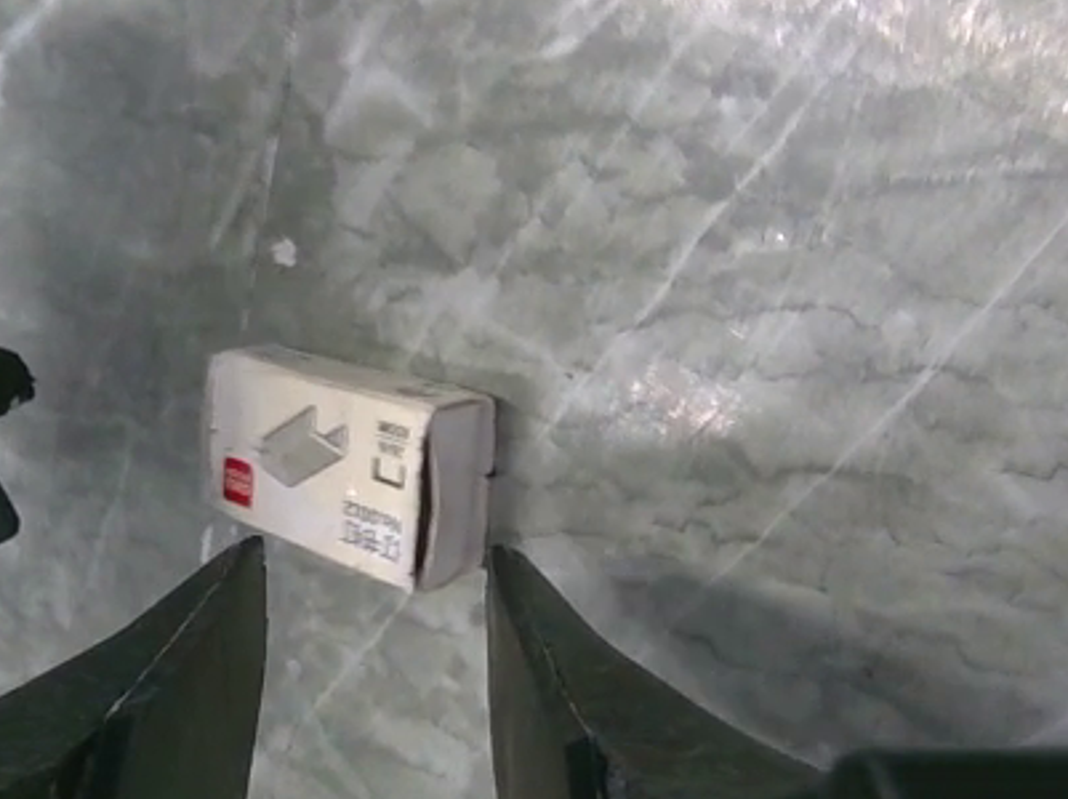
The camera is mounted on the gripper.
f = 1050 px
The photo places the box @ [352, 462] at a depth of 172 millimetres.
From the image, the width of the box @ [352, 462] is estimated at 33 millimetres.
